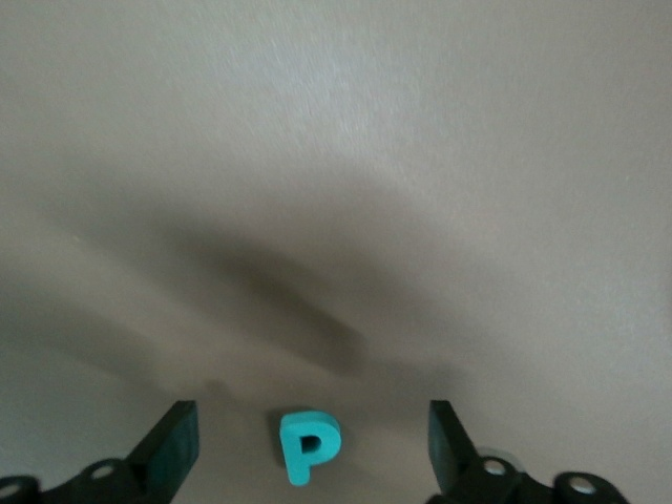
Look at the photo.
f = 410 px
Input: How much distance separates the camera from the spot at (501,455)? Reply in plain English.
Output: Looks like 189 millimeters.
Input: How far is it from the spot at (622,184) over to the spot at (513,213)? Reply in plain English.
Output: Best guess: 45 millimeters.
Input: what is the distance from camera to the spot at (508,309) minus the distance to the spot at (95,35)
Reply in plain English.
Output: I'd say 30 millimeters.
